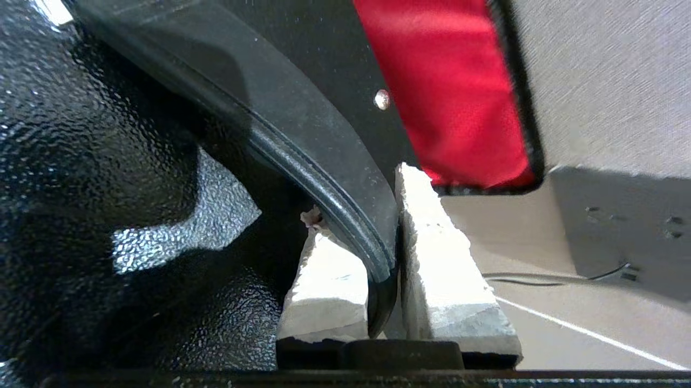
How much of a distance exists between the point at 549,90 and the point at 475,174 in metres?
0.11

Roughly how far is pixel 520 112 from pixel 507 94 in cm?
1.6

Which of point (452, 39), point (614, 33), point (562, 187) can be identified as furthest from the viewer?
point (562, 187)

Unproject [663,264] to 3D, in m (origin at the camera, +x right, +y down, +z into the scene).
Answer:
(0.244, 0.052, 0.267)

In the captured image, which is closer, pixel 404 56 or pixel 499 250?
pixel 404 56

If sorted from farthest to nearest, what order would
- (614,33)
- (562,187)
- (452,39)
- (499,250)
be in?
(499,250) > (562,187) > (452,39) > (614,33)

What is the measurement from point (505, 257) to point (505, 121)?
0.22 metres

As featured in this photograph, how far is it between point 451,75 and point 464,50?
0.02 m

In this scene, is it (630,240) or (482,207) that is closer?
(630,240)

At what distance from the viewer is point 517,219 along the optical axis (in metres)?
0.32

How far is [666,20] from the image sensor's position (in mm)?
143

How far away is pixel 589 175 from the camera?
0.763 ft

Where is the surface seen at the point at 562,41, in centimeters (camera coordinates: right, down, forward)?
(10.7, -7.7, 17.1)

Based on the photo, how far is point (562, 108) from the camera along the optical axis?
20.2 cm

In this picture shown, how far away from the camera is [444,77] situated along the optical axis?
0.23m

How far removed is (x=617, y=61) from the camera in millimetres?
166

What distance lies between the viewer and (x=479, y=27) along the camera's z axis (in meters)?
0.19

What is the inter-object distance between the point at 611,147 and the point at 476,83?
8.8 cm

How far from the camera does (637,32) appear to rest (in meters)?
0.15

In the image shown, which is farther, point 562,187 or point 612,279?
point 612,279

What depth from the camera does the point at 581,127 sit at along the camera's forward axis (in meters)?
0.21

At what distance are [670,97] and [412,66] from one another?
0.444 ft

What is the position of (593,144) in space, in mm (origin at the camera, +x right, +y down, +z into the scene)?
(150, -32, 211)
